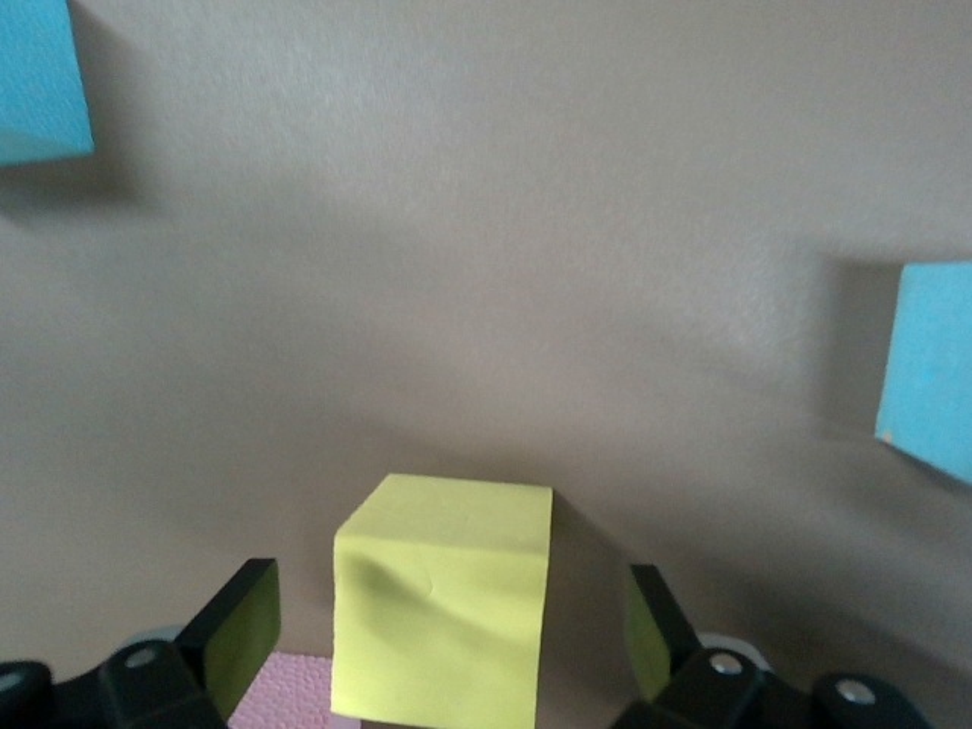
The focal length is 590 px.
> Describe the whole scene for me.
A yellow block sits between the two black fingers of a gripper, with a pink textured object partly hidden behind the left finger and the block. Two blue blocks are cut off by the left and right edges of the view. The rest is a plain grey-brown surface with soft shadows.
> Looking at this wrist-camera photo, should the end effector go up or down to be pointed right at the pink block located at x=289, y=691?
Down
> The distance from the gripper fingertips to the yellow block located at x=439, y=600 is what (centimetres)? No need to be exact.
1 centimetre
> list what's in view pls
A yellow block, two blue blocks, part of a pink textured object, and two black gripper fingers with greenish-yellow inner pads.
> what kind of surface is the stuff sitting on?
A plain grey-brown surface
> Forward gap along the approach axis between gripper tips and the pink block located at x=289, y=691 (centimetres)? No need to be exact.
5 centimetres
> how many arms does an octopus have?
Eight
